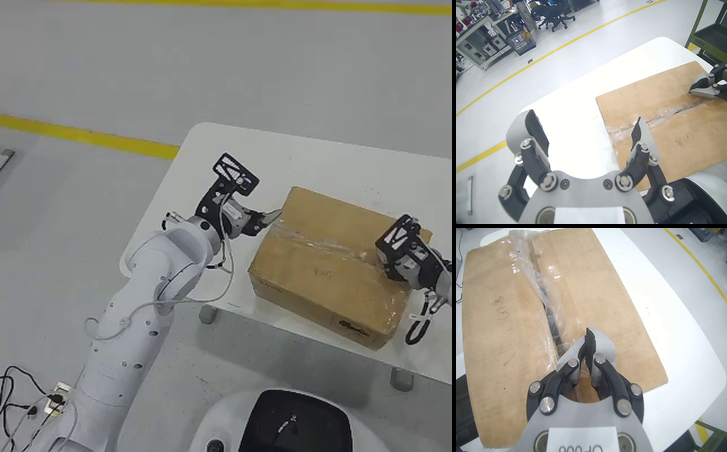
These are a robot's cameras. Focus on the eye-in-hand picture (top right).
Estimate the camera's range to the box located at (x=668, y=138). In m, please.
It's 0.209 m away.

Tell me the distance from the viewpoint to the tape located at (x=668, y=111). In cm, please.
Roughly 23.2 cm.

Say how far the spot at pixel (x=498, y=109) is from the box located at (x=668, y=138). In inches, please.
Straight line: 89.1 in.

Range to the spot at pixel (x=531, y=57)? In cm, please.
217.9 cm, roughly.

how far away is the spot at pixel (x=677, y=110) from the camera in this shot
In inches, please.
The camera is 9.0 in from the spot at pixel (x=677, y=110).

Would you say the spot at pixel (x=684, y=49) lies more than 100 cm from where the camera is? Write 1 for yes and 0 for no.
0

